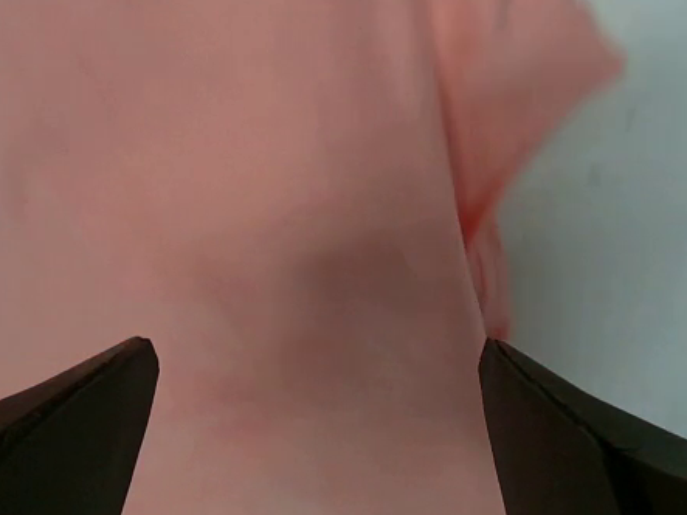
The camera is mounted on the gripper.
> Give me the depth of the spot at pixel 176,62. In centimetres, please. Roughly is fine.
21
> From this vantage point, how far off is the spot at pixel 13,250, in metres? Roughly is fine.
0.24
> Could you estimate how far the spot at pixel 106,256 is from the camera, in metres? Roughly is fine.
0.24
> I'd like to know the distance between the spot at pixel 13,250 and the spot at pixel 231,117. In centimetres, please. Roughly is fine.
10
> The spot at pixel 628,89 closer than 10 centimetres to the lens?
no
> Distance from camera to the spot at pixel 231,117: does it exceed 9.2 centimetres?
yes
